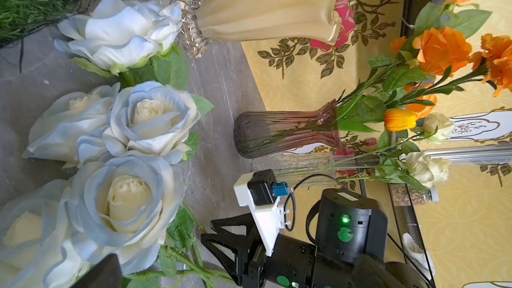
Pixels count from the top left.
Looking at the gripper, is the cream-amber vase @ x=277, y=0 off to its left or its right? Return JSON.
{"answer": "right"}
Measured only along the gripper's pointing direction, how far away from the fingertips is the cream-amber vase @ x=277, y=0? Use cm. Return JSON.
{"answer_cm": 27.3}
